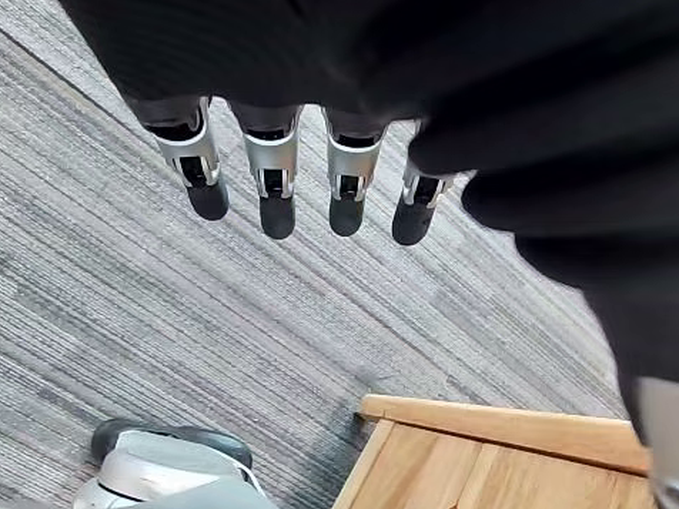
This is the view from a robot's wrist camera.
Prompt: Given pixel (107, 97) and the nightstand @ (504, 496), return the one farther from the camera.
Response: pixel (107, 97)

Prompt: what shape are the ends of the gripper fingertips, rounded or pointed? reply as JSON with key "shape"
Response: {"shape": "rounded"}

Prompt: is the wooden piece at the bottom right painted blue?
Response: No, it's a light natural wood tone with visible grain.

Prompt: Which is closer to the camera if you compare pixel (59, 96) and pixel (203, 163)?
Response: pixel (203, 163)

Prompt: How far does the camera sit from pixel (338, 395)?
Response: around 22.4 in

Prompt: Please determine how far apart the nightstand @ (504, 496) and pixel (203, 163) are.
Response: around 13.6 in

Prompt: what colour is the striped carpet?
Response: mostly grey

